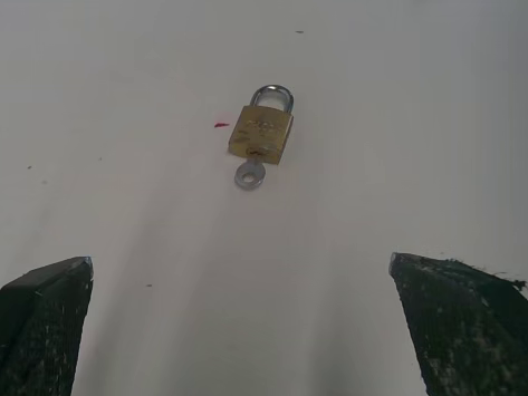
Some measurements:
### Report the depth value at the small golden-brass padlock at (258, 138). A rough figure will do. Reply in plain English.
Somewhere near 19 centimetres.

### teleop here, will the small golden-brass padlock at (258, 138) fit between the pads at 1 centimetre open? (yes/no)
No

